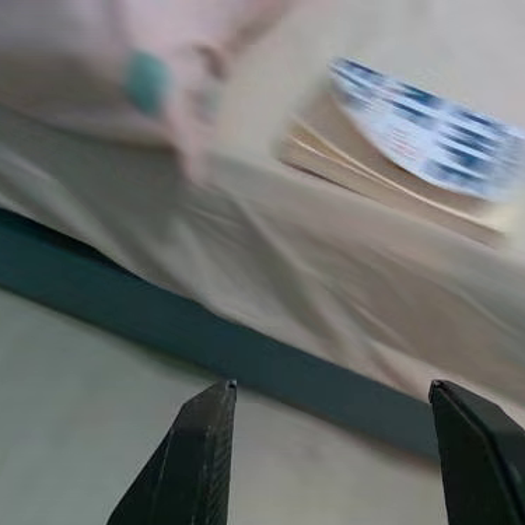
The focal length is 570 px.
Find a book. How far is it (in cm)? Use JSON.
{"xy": [401, 146], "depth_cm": 39.8}
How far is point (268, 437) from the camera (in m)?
0.743
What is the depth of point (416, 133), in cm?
40.5
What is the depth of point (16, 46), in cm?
33.9
